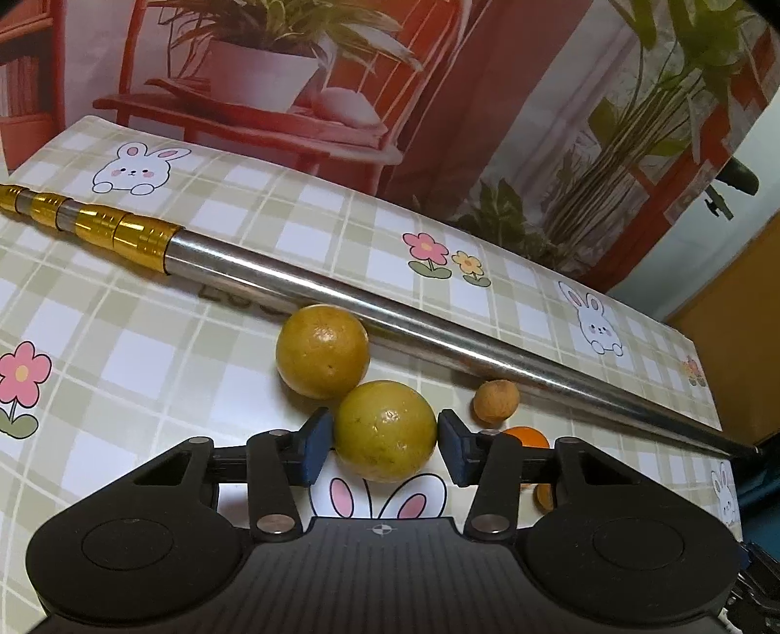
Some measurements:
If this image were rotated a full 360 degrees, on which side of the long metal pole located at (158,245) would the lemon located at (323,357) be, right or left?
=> Right
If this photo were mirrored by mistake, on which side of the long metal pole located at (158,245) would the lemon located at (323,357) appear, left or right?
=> Left
